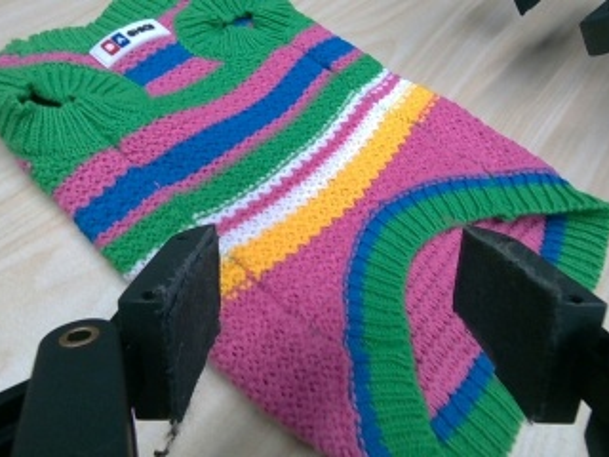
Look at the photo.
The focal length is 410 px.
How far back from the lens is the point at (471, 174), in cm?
about 18.3 centimetres
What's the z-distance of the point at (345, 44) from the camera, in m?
about 0.219 metres
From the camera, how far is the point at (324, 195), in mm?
about 170 millimetres
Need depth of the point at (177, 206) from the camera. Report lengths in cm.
about 15.7 centimetres
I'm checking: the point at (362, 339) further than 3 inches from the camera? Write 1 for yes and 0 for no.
1
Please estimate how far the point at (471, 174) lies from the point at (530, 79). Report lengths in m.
about 0.103 metres
